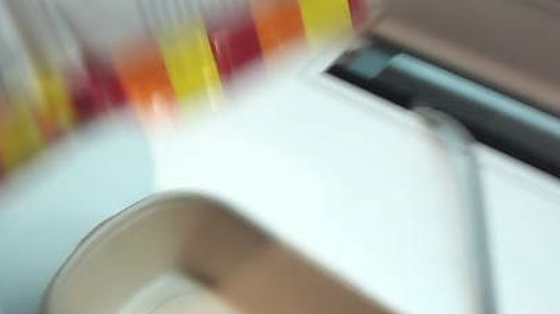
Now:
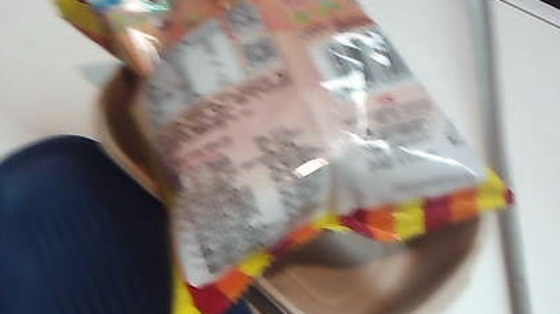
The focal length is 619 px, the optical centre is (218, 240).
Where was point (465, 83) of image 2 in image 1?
[463, 253]
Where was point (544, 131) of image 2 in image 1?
[549, 306]
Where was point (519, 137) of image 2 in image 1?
[524, 312]
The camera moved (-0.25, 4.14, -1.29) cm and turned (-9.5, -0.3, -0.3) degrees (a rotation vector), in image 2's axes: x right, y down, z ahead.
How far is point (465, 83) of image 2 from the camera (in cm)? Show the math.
In image 1: (463, 253)
Lens distortion: small
Without the rotation = (463, 253) rotated by (9.5, 0.3, 0.3) degrees = (469, 151)
Shift in y = 151 − 83 = 68 px
Pixels from centre = 151 − 240 = -89 px
Depth = (focal length × move down − pixels from centre × move ahead) / shift = (619 × 4.14 − (-89) × (-1.29)) / 68 = (2562.66 − 114.81) / 68 = 2447.85 / 68 = 36.0 cm
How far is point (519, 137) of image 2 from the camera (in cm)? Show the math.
In image 1: (524, 312)
Lens distortion: small
Without the rotation = (524, 312) rotated by (9.5, 0.3, 0.3) degrees = (526, 211)
Shift in y = 211 − 137 = 74 px
Pixels from centre = 211 − 240 = -29 px
Depth = (focal length × move down − pixels from centre × move ahead) / shift = (619 × 4.14 − (-29) × (-1.29)) / 74 = (2562.66 − 37.41) / 74 = 2525.25 / 74 = 34.1 cm
